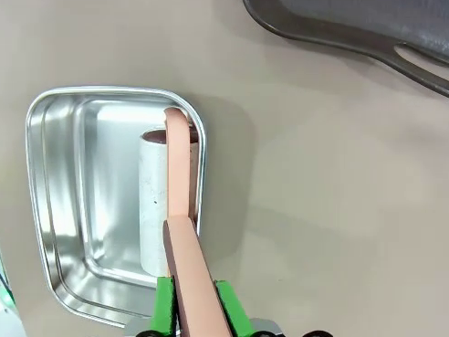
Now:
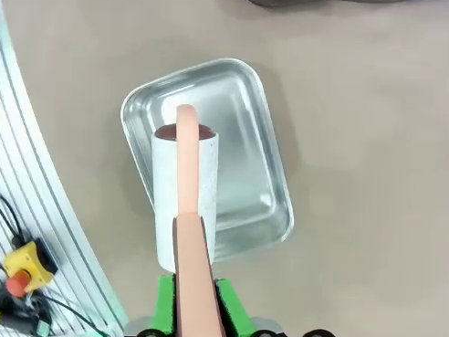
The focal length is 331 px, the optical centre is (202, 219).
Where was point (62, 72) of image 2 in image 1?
[13, 31]
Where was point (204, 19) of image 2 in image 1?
[187, 21]
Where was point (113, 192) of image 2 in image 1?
[25, 186]
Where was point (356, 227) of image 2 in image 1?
out of view
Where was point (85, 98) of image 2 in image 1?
[24, 70]
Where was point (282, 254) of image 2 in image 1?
hidden
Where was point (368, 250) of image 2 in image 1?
out of view
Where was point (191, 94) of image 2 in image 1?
[133, 113]
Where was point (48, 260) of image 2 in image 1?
out of view
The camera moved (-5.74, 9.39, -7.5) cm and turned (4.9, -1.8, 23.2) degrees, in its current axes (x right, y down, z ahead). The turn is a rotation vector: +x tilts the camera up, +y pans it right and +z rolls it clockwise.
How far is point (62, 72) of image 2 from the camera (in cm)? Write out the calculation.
Same point in image 1: (13, 31)
Lens distortion: too large to triangulate
Depth by eye: about 32.4 cm
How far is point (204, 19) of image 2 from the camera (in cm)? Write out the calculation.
Same point in image 1: (187, 21)
Lens distortion: too large to triangulate
Depth by eye: about 29.4 cm
